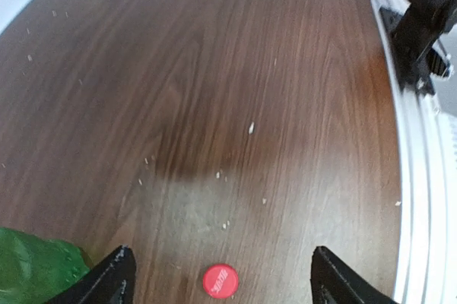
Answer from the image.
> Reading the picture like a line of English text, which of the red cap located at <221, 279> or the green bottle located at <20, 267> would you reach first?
the green bottle
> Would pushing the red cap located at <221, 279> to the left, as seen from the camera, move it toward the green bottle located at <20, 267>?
yes
